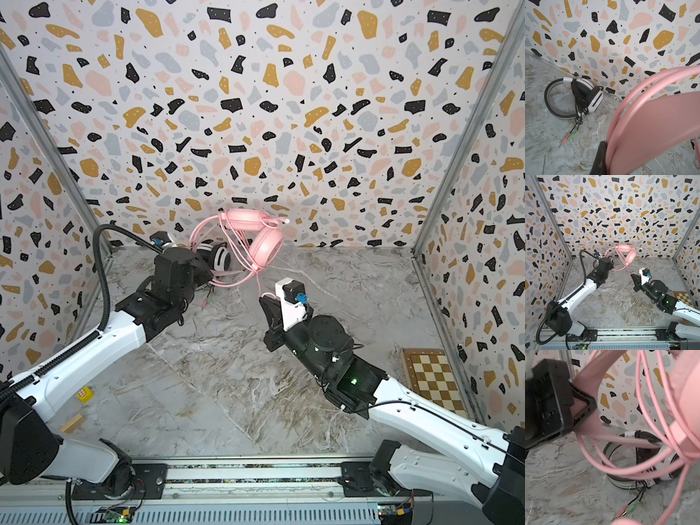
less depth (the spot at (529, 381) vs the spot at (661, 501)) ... the spot at (529, 381)
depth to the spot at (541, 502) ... 60 centimetres
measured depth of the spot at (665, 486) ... 59 centimetres
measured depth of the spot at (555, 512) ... 57 centimetres
